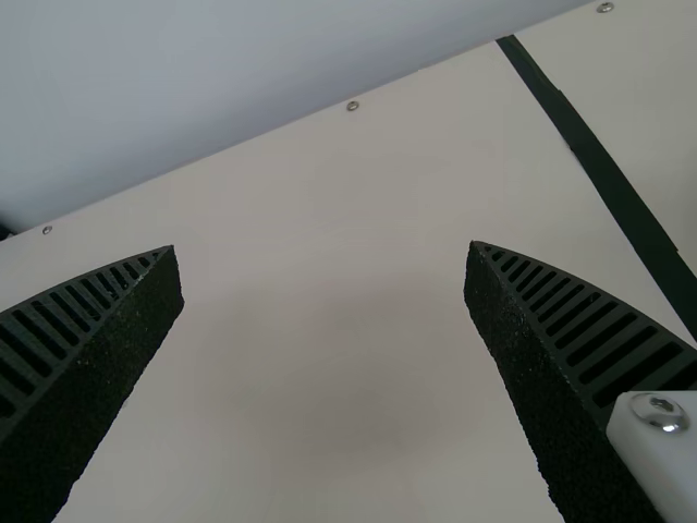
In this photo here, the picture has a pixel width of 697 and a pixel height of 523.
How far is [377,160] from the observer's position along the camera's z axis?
0.397m

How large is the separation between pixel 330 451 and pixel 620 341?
218 millimetres

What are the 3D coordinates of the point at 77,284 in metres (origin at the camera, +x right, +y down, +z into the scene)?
(-0.061, 0.005, 0.095)

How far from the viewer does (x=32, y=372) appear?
0.073 meters

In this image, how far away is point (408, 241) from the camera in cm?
33.0

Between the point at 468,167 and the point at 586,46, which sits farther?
the point at 586,46

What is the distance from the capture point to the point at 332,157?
426 millimetres

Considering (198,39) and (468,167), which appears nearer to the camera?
(468,167)

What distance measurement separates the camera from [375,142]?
41.4 centimetres

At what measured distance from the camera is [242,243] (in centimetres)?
40.1

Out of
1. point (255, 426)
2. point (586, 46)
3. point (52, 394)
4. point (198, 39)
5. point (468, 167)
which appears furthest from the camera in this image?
point (198, 39)

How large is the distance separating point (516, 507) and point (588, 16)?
428 mm

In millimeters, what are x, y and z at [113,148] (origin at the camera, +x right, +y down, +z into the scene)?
(-311, -148, 561)

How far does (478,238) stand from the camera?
30.9 centimetres

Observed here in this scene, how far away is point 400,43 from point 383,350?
366 millimetres

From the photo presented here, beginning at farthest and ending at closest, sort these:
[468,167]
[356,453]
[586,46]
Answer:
1. [586,46]
2. [468,167]
3. [356,453]

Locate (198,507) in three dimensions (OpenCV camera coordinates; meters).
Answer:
(-0.095, 0.156, 0.268)

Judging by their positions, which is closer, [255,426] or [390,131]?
[255,426]

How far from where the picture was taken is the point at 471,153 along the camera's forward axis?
0.359 m

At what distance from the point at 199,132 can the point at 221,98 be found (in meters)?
0.058

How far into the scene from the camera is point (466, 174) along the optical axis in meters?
0.347

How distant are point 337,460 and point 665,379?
0.220m

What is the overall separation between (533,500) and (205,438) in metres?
0.209
